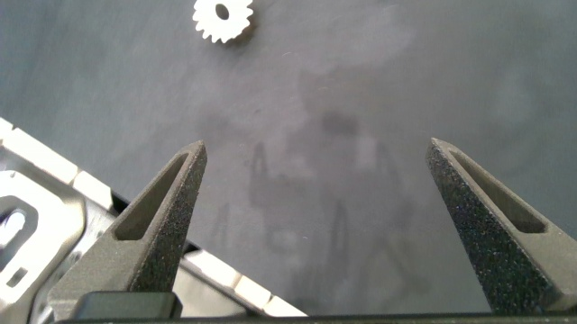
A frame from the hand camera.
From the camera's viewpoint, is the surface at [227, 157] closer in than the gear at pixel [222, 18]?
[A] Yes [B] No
B
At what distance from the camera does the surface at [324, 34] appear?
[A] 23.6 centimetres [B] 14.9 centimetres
A
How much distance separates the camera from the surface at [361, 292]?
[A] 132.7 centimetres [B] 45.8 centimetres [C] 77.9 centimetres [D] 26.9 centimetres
D
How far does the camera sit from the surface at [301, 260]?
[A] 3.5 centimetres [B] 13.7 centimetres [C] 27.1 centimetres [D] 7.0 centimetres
C
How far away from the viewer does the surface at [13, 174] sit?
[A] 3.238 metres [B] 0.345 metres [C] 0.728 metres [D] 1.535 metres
B
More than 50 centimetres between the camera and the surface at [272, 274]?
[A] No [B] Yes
A
